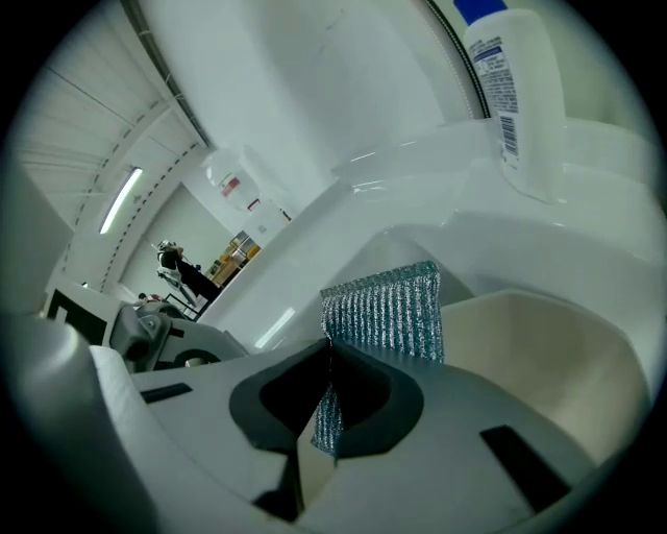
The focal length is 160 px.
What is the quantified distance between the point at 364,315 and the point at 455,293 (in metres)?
0.102

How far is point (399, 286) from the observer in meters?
0.106

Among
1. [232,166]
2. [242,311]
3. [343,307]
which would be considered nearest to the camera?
[343,307]

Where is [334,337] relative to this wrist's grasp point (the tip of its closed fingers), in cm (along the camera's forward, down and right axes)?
(1.0, 0.4, 0.8)

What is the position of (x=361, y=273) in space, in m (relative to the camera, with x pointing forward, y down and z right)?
(0.163, 0.010, 0.029)

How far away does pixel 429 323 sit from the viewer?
0.313 ft

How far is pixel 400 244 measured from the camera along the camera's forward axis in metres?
0.162

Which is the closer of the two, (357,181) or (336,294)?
(336,294)

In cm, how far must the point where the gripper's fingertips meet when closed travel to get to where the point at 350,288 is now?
4.2

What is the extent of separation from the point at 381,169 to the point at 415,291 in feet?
0.729

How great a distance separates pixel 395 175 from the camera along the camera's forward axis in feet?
0.728

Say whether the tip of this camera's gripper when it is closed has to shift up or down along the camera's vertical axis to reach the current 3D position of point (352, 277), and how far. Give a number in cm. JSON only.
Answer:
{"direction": "up", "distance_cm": 3.9}

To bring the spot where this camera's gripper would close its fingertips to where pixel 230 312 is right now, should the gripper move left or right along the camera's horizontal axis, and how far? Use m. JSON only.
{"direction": "left", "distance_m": 0.184}

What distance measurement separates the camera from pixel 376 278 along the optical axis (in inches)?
4.49

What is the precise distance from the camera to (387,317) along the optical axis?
4.11 inches

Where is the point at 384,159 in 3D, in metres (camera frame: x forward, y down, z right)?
(0.219, -0.168, 0.081)

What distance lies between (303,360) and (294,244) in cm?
23.1

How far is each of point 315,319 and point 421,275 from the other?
0.342 feet

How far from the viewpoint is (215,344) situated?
10.6 cm

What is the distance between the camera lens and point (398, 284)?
10.7 cm

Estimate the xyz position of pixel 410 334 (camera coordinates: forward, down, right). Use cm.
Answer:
(9.6, 4.8, 5.2)

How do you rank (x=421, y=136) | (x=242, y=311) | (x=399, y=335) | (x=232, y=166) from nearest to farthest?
(x=399, y=335) < (x=421, y=136) < (x=242, y=311) < (x=232, y=166)

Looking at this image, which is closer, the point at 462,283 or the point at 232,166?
the point at 462,283

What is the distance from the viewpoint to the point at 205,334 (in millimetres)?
104

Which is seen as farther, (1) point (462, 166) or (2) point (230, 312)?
(2) point (230, 312)

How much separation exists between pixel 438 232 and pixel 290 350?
15.4cm
